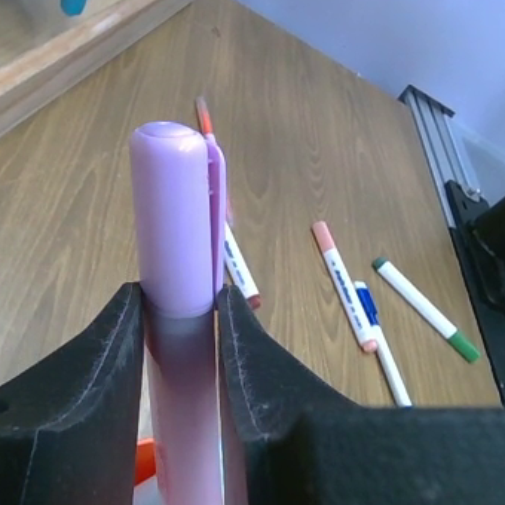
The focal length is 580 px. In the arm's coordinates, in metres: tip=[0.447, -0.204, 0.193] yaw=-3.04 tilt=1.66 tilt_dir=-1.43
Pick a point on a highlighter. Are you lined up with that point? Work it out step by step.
Highlighter: at (178, 245)
Going straight down, the gripper lands at: (182, 295)
Gap right in the picture ≈ -0.012 m
Gap up in the picture ≈ -0.007 m, after correcting for the viewing angle (in raw pixels, the point is above the landing spot)
Picture right, in the arm's axes = (cos(yaw), sin(yaw)) = (cos(-3.04), sin(-3.04)) = (-0.995, -0.101)
Picture up, in the arm's axes = (-sin(yaw), cos(yaw)) = (0.101, -0.995)
Move = gap right × picture right + gap up × picture up = -0.012 × (-0.995, -0.101) + (-0.007) × (0.101, -0.995) = (0.011, 0.008) m
Goal = tip + move = (0.447, -0.204) + (0.011, 0.008) = (0.458, -0.196) m
Length of the move = √(0.011² + 0.008²) = 0.014 m
Lined up (within 0.02 m)? 0.014 < 0.02, so yes
